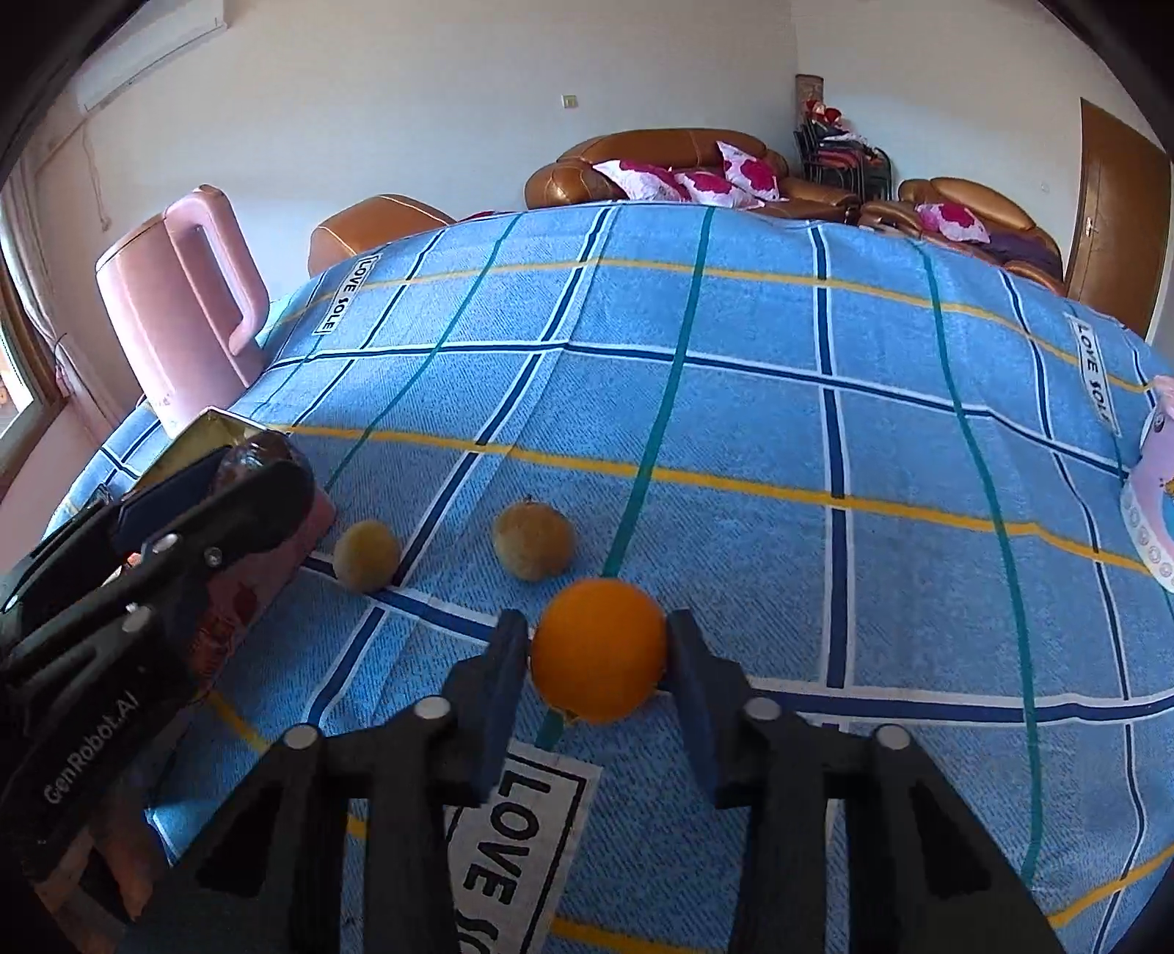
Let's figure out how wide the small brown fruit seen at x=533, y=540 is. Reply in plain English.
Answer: 1.1 inches
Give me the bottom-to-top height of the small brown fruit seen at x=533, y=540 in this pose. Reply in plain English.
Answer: It's 0.8 inches tall.
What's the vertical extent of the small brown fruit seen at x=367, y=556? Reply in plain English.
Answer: It stands 0.7 inches high.
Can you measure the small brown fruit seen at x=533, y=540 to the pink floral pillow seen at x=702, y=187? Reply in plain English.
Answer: It comes to 96.6 inches.
